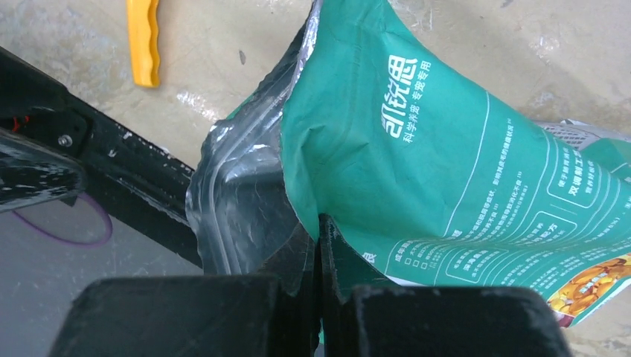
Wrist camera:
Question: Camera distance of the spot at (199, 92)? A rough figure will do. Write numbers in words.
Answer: three hundred fifty-four millimetres

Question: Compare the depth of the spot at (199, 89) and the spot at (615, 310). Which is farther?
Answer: the spot at (615, 310)

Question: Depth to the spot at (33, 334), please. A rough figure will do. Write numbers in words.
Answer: four hundred sixty-eight millimetres

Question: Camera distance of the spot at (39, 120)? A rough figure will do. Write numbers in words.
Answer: three hundred sixty-two millimetres

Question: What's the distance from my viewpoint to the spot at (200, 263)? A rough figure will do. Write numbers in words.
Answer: four hundred eighteen millimetres

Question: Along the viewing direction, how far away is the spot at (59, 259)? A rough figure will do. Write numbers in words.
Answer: four hundred twenty-five millimetres

